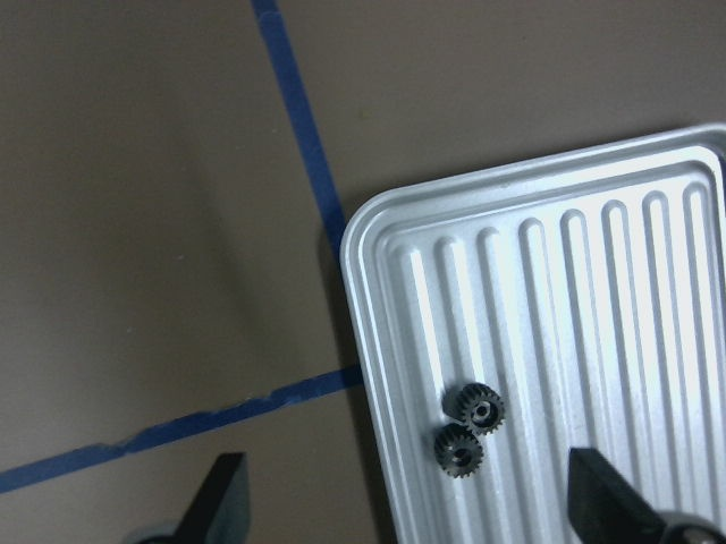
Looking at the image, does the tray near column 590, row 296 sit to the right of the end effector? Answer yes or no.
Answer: yes
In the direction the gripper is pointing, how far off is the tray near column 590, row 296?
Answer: 0.094 m
